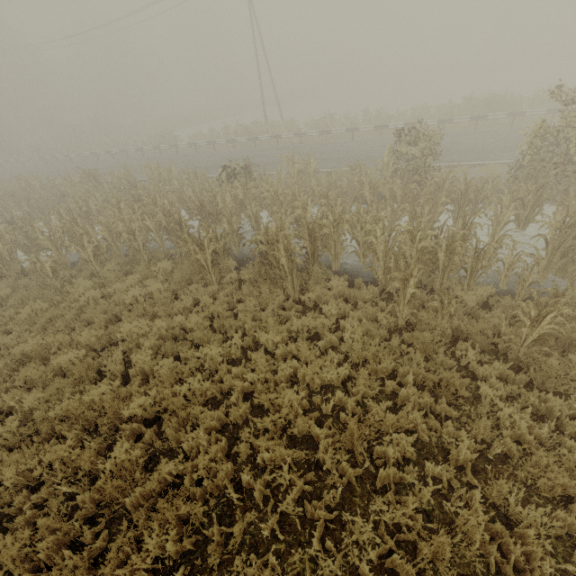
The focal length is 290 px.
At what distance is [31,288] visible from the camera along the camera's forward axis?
376 inches

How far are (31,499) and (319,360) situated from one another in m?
5.24

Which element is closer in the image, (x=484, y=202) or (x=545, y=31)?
(x=484, y=202)

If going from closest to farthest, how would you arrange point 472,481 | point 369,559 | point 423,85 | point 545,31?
1. point 369,559
2. point 472,481
3. point 423,85
4. point 545,31

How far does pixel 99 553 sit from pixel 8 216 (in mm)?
18284

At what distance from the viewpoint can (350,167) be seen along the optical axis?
12.0m

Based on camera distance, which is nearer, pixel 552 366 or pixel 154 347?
pixel 552 366

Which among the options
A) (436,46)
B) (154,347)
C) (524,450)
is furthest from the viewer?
(436,46)

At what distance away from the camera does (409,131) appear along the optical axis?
11211 mm

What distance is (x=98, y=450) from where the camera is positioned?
4.93 meters

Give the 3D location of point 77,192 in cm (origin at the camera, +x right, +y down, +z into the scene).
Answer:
(-1144, -522, 1567)

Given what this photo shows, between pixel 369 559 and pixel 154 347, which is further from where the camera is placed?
pixel 154 347

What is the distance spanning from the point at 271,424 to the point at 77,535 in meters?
3.11

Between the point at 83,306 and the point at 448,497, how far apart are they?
31.9 ft

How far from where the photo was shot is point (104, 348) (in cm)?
725

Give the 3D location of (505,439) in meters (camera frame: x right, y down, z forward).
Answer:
(3.20, 2.23, 4.24)

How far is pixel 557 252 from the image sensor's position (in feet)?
22.0

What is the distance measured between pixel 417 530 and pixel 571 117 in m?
10.9

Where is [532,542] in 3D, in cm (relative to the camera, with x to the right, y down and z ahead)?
(276, 288, 326)

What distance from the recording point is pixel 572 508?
3.58 metres

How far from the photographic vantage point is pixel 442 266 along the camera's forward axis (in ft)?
21.9

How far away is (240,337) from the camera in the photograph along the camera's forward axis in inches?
269
